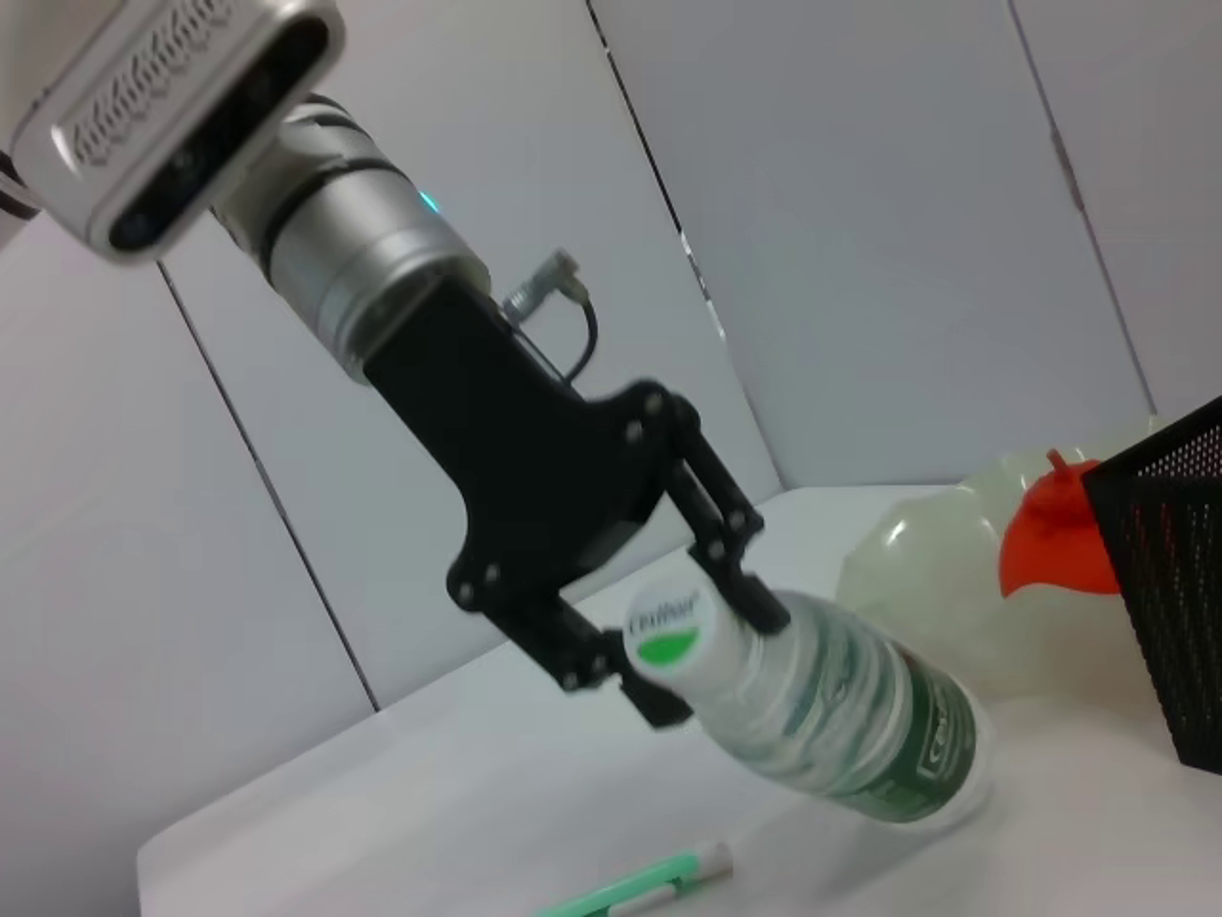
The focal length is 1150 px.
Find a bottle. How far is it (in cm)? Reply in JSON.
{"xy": [821, 705], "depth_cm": 36.0}
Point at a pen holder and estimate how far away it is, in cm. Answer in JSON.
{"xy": [1156, 495], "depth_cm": 36.0}
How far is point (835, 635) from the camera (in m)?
0.37
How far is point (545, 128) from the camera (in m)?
0.96
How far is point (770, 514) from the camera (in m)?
0.98
